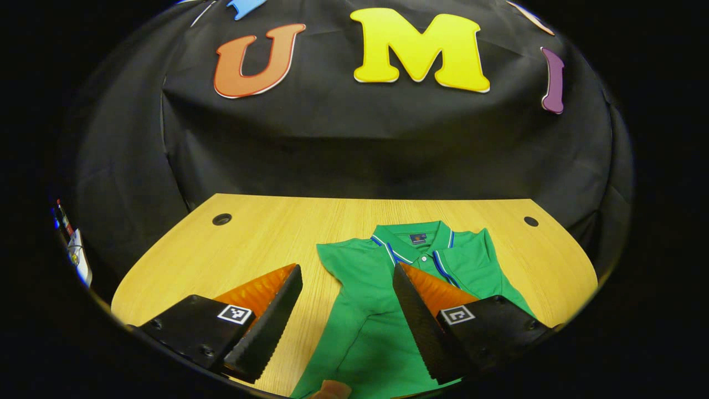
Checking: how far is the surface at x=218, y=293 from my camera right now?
Approximately 19.1 cm.
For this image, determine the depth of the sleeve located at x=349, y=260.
That's 27.4 cm.
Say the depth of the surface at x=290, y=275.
Somewhere near 11.6 cm.
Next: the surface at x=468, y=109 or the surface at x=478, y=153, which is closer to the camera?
It's the surface at x=468, y=109.
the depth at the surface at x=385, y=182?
Depth: 43.5 cm.
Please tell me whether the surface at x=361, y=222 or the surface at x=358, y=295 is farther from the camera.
It's the surface at x=361, y=222.
